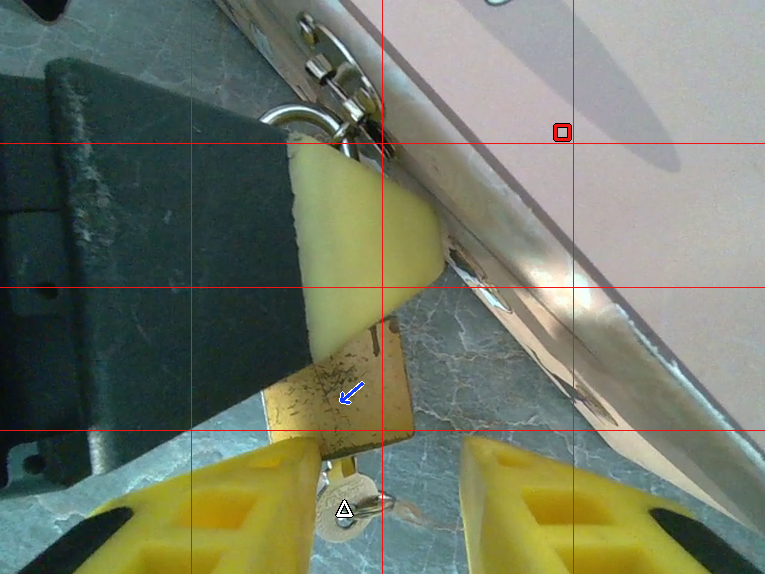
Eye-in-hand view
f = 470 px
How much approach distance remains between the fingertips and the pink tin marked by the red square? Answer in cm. It's 0.6 cm.
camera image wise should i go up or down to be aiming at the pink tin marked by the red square The answer is up.
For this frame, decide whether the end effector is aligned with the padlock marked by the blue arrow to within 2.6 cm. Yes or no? yes
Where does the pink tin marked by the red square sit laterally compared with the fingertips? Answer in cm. About 2.6 cm right, I think.
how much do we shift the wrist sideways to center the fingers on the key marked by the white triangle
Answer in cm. About 0.9 cm left, I think.
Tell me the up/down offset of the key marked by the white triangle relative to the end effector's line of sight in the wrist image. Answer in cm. Target offset 1.5 cm down.
